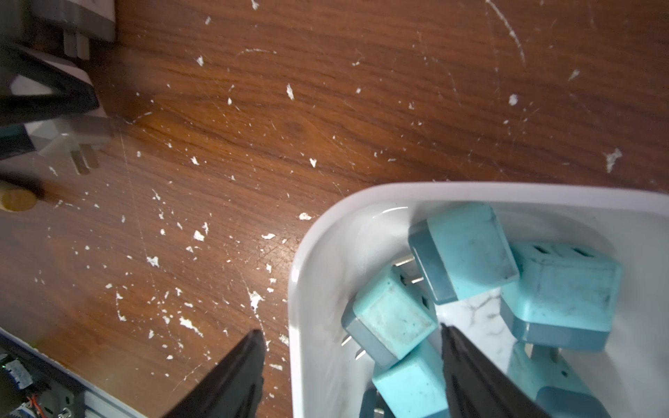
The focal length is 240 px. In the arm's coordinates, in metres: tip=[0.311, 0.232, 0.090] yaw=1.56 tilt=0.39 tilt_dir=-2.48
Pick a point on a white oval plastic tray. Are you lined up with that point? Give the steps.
White oval plastic tray: at (561, 222)
Spot straight below the gripper: (365, 272)
Gap right in the image ≈ 0.107 m
Gap up in the image ≈ 0.038 m
Image right, in the arm's axes = (cos(yaw), sin(yaw)) = (cos(1.56), sin(1.56)) = (0.011, 1.000)
Image up, in the arm's axes = (-sin(yaw), cos(yaw)) = (-1.000, 0.011)
Move = gap right × image right + gap up × image up = 0.107 × (0.011, 1.000) + 0.038 × (-1.000, 0.011) = (-0.037, 0.107) m
Goal = tip + move = (0.311, 0.232) + (-0.037, 0.107) = (0.274, 0.339) m
Length of the move = √((-0.037)² + 0.107²) = 0.113 m
Lined up (within 0.02 m)? 0.113 ≥ 0.02, so no
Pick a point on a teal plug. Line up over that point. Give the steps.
Teal plug: at (458, 244)
Spot straight below the gripper: (365, 272)
Gap right in the image ≈ 0.051 m
Gap up in the image ≈ 0.030 m
Image right, in the arm's axes = (cos(yaw), sin(yaw)) = (cos(1.56), sin(1.56)) = (0.011, 1.000)
Image up, in the arm's axes = (-sin(yaw), cos(yaw)) = (-1.000, 0.011)
Move = gap right × image right + gap up × image up = 0.051 × (0.011, 1.000) + 0.030 × (-1.000, 0.011) = (-0.029, 0.051) m
Goal = tip + move = (0.311, 0.232) + (-0.029, 0.051) = (0.282, 0.283) m
Length of the move = √((-0.029)² + 0.051²) = 0.059 m
Lined up to begin with (within 0.02 m)? 0.059 ≥ 0.02, so no
